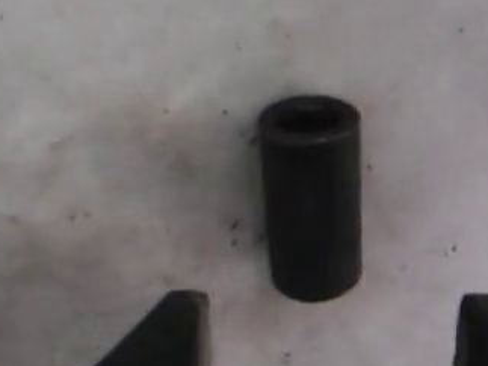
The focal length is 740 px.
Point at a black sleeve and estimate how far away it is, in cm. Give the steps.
Pixel: (310, 198)
Endpoints: (307, 95), (310, 301)
Span in pixels = √((310 - 307)² + (301 - 95)²) = 206 px
Real span ≈ 4.0 cm
Depth = focal length · real span / span in pixels = 740 · 4.0 / 206 = 14.4 cm
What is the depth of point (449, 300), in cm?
17.9
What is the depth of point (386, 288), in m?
0.17
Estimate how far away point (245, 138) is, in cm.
13.7
